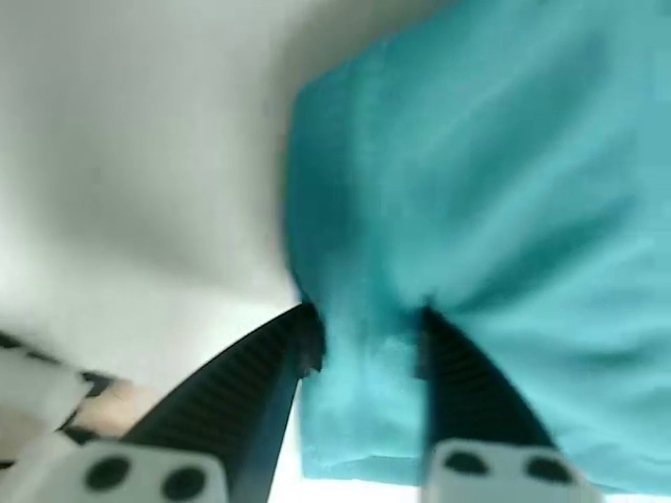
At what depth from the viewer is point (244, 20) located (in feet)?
0.25

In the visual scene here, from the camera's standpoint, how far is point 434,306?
12.9 centimetres

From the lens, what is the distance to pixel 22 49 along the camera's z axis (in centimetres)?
8.6

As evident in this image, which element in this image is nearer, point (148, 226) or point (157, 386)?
point (148, 226)

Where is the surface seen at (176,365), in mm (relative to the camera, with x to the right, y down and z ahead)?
(-46, 31, 130)

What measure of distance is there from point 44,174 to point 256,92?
0.05 meters

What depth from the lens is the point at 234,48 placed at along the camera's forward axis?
79 millimetres

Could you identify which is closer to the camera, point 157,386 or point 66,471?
point 66,471

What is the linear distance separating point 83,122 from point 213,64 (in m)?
0.03

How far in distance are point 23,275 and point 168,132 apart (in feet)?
0.22

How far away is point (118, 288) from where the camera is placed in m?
0.12

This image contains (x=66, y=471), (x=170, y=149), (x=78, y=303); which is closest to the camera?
(x=66, y=471)

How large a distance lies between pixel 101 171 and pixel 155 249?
0.068ft

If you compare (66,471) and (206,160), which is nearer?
(66,471)

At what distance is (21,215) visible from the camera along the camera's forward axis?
0.11m

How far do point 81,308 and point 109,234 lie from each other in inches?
1.15

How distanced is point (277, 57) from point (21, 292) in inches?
3.87

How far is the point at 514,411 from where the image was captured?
0.296ft

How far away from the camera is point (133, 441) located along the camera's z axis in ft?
0.27

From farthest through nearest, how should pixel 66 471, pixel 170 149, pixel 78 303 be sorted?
pixel 78 303 → pixel 170 149 → pixel 66 471

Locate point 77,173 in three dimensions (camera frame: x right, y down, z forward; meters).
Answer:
(-0.057, -0.017, 0.100)

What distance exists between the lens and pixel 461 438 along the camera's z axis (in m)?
0.08

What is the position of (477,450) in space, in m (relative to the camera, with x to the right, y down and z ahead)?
(0.022, 0.032, 0.078)
